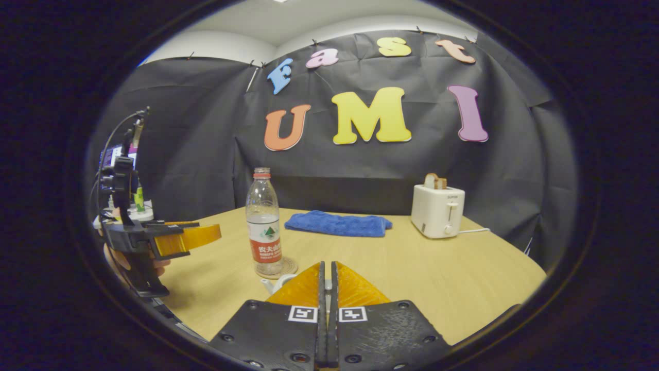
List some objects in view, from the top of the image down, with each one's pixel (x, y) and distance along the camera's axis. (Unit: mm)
- blue letter: [277, 77], 909 mm
- yellow letter: [385, 107], 635 mm
- orange letter: [272, 140], 878 mm
- clear plastic bottle: [261, 203], 250 mm
- white plastic object: [436, 213], 414 mm
- blue towel: [316, 221], 567 mm

